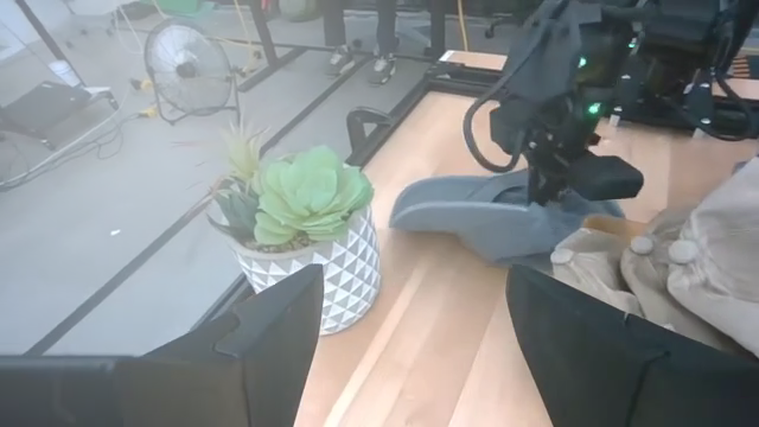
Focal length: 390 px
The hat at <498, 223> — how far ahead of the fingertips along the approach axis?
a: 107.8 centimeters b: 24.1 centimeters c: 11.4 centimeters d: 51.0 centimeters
b
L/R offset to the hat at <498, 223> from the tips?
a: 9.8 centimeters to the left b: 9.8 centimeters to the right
b
